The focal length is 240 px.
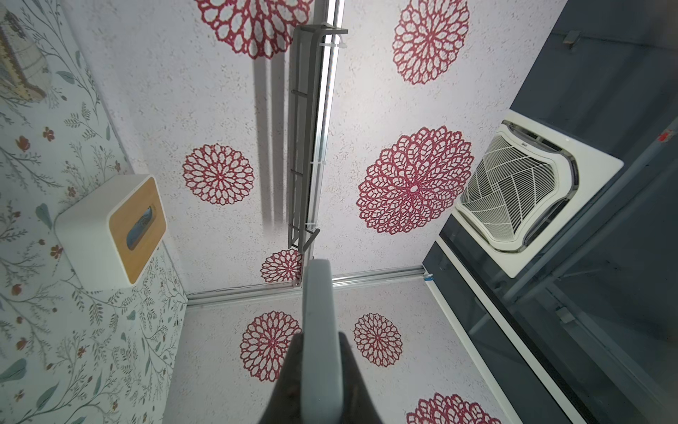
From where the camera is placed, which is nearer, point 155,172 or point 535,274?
point 155,172

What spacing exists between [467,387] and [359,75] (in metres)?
0.915

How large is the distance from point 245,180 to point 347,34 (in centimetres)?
39.0

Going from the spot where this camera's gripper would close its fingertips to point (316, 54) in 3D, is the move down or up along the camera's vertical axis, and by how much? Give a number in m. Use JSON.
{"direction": "up", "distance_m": 0.306}

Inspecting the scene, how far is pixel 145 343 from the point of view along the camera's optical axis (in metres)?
0.518

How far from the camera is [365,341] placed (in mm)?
821

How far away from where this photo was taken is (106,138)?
0.421 metres

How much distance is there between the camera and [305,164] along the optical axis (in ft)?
1.576

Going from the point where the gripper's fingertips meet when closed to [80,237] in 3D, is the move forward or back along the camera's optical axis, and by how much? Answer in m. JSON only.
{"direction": "forward", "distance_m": 0.223}

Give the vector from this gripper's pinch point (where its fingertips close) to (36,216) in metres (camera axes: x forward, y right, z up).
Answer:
(0.190, -0.338, 0.044)

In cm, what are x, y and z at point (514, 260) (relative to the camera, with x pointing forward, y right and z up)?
(184.0, 152.4, -36.6)

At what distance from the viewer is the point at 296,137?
0.486m

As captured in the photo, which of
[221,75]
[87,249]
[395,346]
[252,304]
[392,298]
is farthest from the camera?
[392,298]

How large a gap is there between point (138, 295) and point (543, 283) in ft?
8.247

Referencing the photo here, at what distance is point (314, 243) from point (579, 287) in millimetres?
2412

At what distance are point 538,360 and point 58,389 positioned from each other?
7.951ft

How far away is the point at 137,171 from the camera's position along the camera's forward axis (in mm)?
542

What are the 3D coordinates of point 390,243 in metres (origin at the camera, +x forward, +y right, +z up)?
(0.923, 0.277, -0.123)

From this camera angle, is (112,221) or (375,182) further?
(375,182)

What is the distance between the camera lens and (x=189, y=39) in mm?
430

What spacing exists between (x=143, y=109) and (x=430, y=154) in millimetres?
715

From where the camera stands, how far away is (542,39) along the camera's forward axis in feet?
1.837

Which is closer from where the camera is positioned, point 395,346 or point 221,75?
point 221,75

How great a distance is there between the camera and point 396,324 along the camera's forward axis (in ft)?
2.872

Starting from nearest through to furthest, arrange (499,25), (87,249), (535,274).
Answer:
1. (87,249)
2. (499,25)
3. (535,274)

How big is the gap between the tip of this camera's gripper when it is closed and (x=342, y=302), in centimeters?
88.0

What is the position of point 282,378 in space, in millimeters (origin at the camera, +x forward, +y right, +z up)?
(68, -10, -45)
